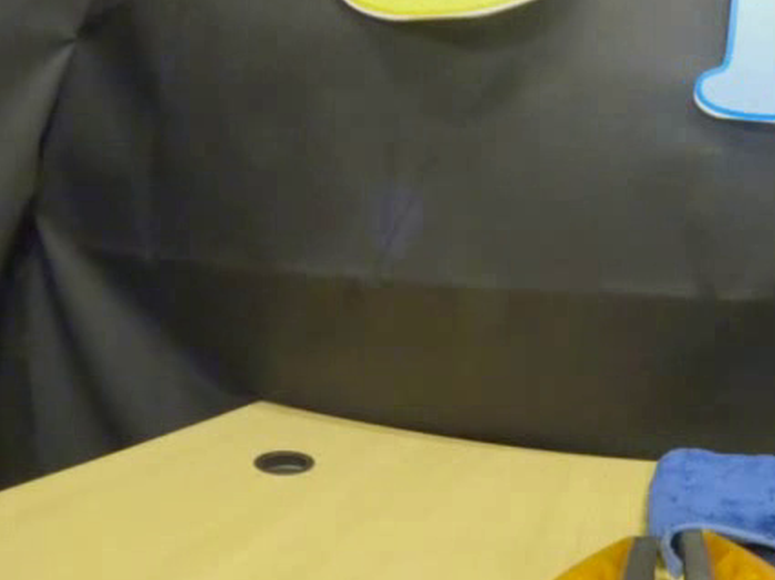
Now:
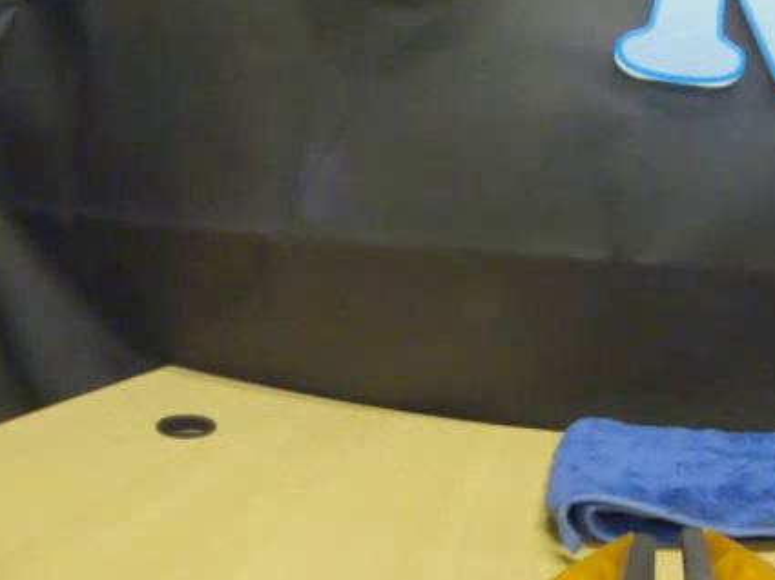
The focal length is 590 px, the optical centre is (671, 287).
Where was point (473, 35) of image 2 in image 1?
[550, 77]
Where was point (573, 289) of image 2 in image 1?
[664, 323]
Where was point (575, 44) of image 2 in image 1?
[652, 84]
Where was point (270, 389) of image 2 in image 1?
[366, 425]
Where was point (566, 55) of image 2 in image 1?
[644, 95]
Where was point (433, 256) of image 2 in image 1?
[525, 294]
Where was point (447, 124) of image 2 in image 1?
[533, 166]
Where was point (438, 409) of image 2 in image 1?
[532, 441]
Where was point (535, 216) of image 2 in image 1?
[624, 254]
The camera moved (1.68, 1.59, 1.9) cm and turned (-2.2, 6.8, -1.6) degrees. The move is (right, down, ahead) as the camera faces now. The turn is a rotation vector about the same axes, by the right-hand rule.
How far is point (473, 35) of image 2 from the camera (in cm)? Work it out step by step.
Match in image 1: (550, 77)
Lens distortion: too large to triangulate
Depth ~ 51.6 cm
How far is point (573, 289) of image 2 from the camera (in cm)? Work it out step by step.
Match in image 1: (664, 323)
Lens distortion: small
With the camera's turn undone = (664, 323) rotated by (2.2, -6.8, 1.6) degrees = (593, 299)
Shift in x = 593 - 573 = 20 px
Pixels from centre = 593 - 671 = -78 px
Depth = (focal length * move right - pixels from centre * move ahead) / shift = (590 * 1.68 - (-78) * 1.9) / 20 = (991.2 - (-148.2)) / 20 = 1139.4 / 20 = 57.0 cm
